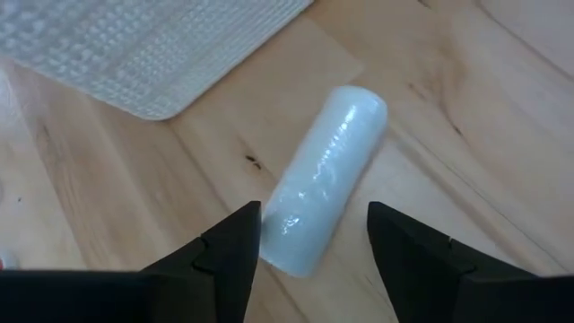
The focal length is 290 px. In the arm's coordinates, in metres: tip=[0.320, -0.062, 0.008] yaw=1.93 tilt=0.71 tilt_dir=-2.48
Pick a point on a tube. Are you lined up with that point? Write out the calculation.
Tube: at (325, 176)
Spot straight below the gripper: (318, 214)
Gap right in the picture: about 0.004 m
Gap up in the picture: about 0.016 m
Picture right, in the arm's axes = (cos(yaw), sin(yaw)) = (cos(1.93), sin(1.93)) = (-0.352, 0.936)
Picture up, in the arm's axes = (-sin(yaw), cos(yaw)) = (-0.936, -0.352)
Move = gap right * picture right + gap up * picture up = 0.004 * (-0.352, 0.936) + 0.016 * (-0.936, -0.352) = (-0.016, -0.002) m
Target = tip + move = (0.320, -0.062) + (-0.016, -0.002) = (0.304, -0.064) m
Length of the move = sqrt((-0.016)^2 + (-0.002)^2) = 0.016 m
Lined up (within 0.02 m)? 0.016 < 0.02, so yes
